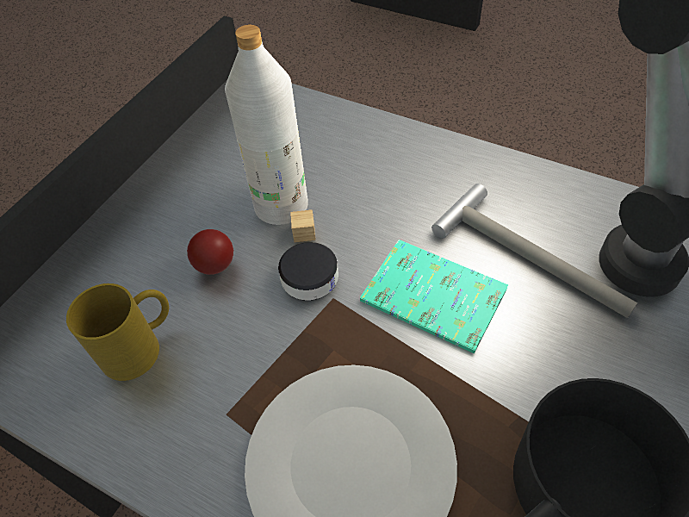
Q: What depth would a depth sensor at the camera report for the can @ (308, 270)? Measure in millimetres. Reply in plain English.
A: The distance between the lens and the can @ (308, 270) is 858 mm.
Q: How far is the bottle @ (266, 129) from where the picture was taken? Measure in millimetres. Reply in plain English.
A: In this image, the depth of the bottle @ (266, 129) is roughly 805 mm.
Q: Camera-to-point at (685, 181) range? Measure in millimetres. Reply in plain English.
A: In camera coordinates, the point at (685, 181) has a depth of 720 mm.
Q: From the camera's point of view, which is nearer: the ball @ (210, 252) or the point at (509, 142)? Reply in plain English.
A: Out of the ball @ (210, 252) and the point at (509, 142), closest to the camera is the ball @ (210, 252).
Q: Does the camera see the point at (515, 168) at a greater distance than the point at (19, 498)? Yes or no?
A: no
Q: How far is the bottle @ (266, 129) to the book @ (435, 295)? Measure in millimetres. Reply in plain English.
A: Going straight from the bottle @ (266, 129) to the book @ (435, 295) covers 325 mm.
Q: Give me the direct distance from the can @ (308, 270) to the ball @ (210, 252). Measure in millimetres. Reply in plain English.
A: The vector from the can @ (308, 270) to the ball @ (210, 252) has a length of 141 mm.
